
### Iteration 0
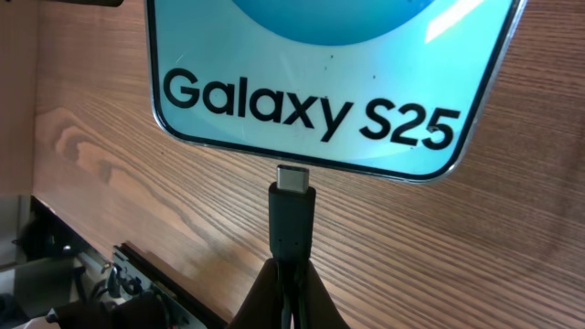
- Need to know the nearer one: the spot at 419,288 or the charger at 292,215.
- The charger at 292,215.

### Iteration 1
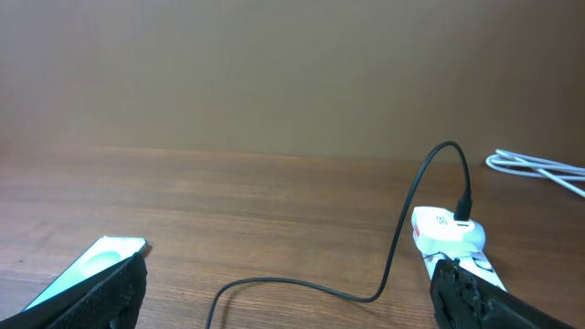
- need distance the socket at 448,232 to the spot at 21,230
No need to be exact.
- 56 centimeters.
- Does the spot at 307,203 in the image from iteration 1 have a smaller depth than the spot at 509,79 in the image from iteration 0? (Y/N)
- N.

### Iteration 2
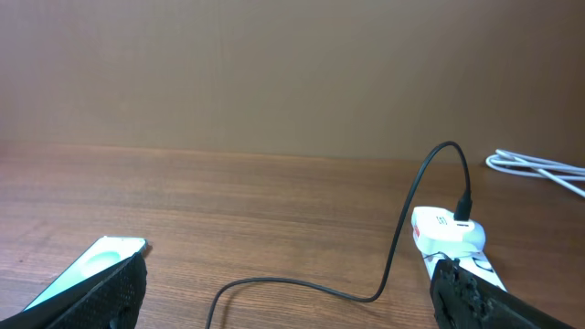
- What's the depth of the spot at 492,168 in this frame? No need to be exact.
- 60 centimeters.
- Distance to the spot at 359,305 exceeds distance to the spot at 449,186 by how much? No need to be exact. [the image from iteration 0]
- 5 centimeters.
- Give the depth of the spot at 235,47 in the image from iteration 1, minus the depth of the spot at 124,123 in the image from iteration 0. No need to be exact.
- 9 centimeters.
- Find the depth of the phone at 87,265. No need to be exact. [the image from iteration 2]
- 34 centimeters.
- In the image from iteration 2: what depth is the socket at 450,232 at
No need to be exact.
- 32 centimeters.
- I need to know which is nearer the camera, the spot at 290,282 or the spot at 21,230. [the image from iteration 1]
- The spot at 290,282.
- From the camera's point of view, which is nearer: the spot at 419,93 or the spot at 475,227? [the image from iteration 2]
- The spot at 475,227.
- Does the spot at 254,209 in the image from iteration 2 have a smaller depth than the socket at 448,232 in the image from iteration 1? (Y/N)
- N.
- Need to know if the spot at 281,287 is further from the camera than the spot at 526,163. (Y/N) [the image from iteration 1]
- N.
